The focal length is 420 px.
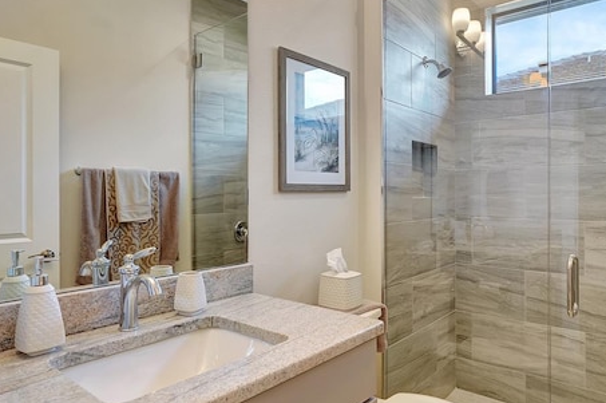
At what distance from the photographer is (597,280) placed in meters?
2.09

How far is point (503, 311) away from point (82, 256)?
6.92 ft

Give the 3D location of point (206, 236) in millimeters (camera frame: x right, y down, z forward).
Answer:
(-304, 114, 1364)

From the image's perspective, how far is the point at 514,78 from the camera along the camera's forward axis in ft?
7.53

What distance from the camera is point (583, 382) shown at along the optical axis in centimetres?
207

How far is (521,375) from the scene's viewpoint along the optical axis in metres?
2.19

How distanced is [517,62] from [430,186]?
2.70ft

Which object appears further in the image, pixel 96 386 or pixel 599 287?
pixel 599 287

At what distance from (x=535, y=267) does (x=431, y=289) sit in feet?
1.86

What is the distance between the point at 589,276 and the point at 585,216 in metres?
0.32

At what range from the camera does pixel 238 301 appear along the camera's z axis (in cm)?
132

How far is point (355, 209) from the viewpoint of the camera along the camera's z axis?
6.45ft

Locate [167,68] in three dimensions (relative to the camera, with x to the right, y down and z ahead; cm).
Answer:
(-39, -38, 130)

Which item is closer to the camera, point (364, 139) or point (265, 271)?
point (265, 271)

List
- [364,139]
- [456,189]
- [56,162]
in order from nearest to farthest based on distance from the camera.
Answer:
[56,162]
[364,139]
[456,189]

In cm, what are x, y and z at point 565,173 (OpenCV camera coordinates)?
(137, -14, 216)

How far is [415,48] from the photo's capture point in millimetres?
2184

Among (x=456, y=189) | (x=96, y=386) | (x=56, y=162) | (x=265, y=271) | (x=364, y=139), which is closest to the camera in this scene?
(x=96, y=386)

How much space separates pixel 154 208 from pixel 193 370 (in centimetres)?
48

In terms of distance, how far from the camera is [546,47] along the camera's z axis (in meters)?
2.23

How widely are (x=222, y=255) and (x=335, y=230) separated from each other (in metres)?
0.60

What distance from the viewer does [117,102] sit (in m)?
1.20
